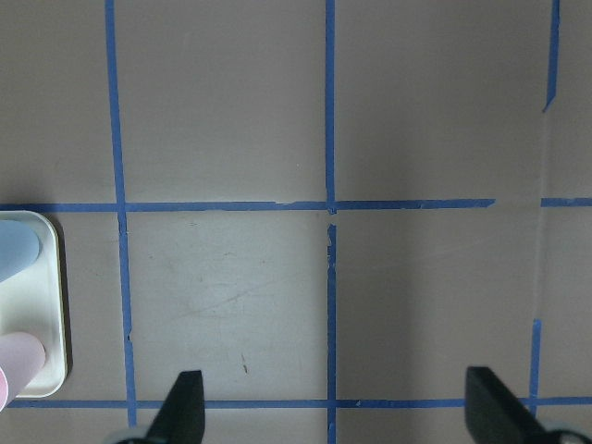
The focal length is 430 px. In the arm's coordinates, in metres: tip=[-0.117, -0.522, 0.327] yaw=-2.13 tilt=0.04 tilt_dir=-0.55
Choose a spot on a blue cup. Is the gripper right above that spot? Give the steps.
Blue cup: at (14, 251)
Spot straight below the gripper: (312, 253)
Error right in the picture ≈ -0.310 m
Error up in the picture ≈ 0.016 m
Picture right, in the arm's axes = (cos(yaw), sin(yaw)) = (cos(-2.13), sin(-2.13)) = (-0.531, -0.848)
Picture up, in the arm's axes = (-sin(yaw), cos(yaw)) = (0.848, -0.531)
Move = error right × picture right + error up × picture up = -0.310 × (-0.531, -0.848) + 0.016 × (0.848, -0.531) = (0.178, 0.254) m
New position = tip + move = (-0.117, -0.522) + (0.178, 0.254) = (0.061, -0.268) m
Length of the move = √(0.178² + 0.254²) = 0.310 m
Lined up (within 0.02 m)? 0.310 ≥ 0.02, so no
